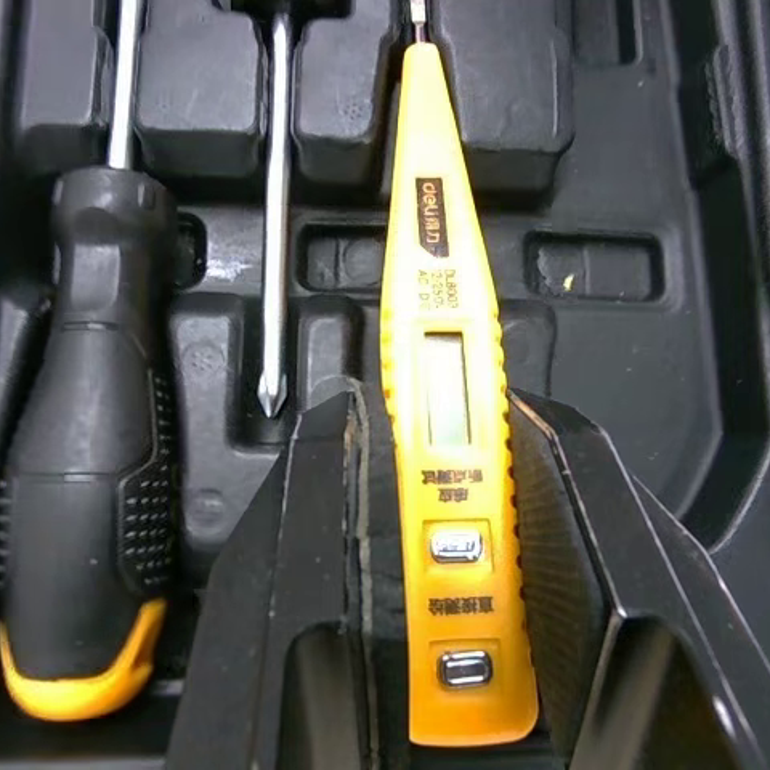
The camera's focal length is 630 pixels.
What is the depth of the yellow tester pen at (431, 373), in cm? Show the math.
Physical span ≈ 1.8 cm
Edges: (382, 378), (502, 368)
Span in the image = sqrt((502 - 382)^2 + (378 - 368)^2) = 120 px
Depth = focal length * physical span / span in the image = 630 * 1.8 / 120 = 9.4 cm
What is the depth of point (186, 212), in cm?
12.0
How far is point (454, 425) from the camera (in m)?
0.089
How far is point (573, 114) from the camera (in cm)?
11.6
